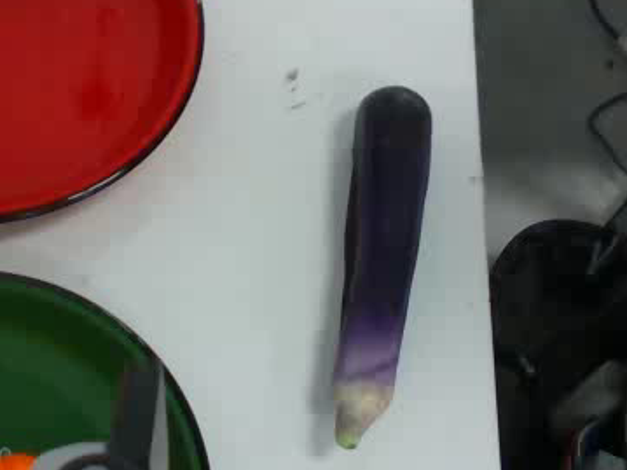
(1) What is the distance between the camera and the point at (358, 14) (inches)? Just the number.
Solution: 23.8
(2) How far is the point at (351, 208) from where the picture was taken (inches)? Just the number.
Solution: 21.1
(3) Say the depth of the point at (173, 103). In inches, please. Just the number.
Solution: 20.4
